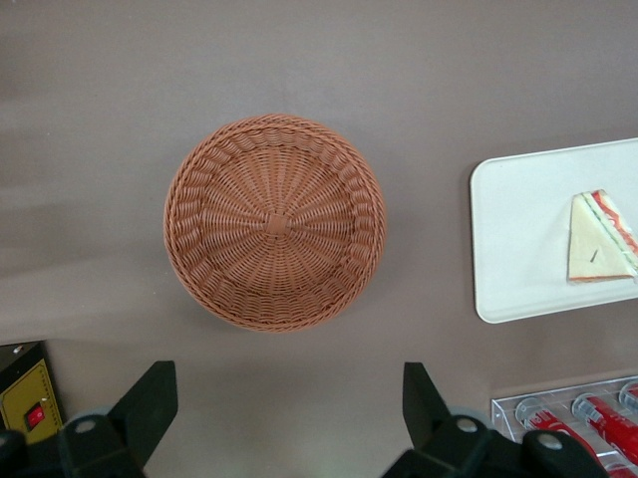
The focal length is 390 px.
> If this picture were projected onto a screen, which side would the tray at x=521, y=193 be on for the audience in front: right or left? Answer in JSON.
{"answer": "right"}
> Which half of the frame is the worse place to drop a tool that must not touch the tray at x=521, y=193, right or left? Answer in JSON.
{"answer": "right"}
